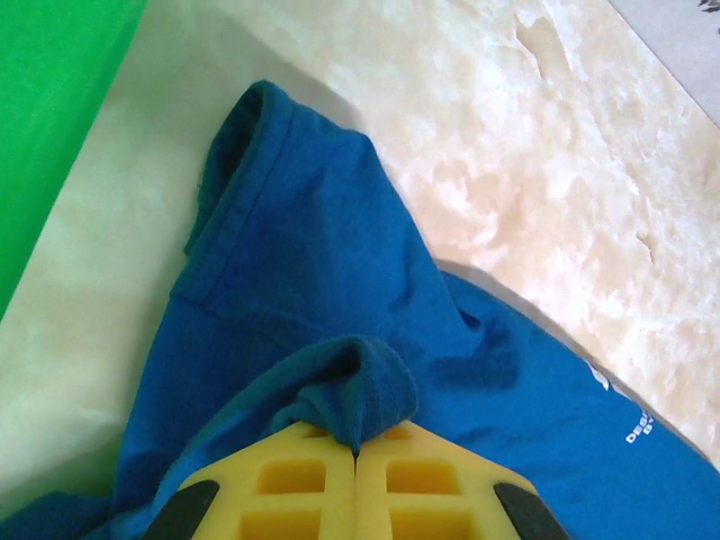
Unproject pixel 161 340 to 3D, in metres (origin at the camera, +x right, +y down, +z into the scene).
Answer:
(-0.065, 0.023, 0.150)

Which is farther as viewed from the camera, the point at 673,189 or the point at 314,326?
the point at 673,189

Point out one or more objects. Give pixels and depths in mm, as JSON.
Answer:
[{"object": "blue cloth", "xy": [338, 293], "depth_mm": 178}]

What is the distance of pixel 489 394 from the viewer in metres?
0.215

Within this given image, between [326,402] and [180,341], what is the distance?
9.3 centimetres

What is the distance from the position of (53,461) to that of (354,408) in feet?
0.447

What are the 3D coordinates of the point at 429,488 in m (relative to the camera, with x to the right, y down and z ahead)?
(0.013, 0.035, 0.073)

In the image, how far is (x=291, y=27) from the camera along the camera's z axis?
0.179 m

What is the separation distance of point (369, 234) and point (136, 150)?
0.092 meters

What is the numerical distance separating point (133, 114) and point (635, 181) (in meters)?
0.295

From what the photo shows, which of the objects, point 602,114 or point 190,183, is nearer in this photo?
point 190,183

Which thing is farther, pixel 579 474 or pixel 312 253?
pixel 579 474

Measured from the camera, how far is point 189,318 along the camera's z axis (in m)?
0.153

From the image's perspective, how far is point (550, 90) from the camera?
0.248 meters

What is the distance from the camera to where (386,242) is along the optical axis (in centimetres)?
18.6

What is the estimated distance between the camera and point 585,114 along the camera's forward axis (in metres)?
0.262

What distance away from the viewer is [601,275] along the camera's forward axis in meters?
0.278

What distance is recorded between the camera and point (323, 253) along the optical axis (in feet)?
0.565
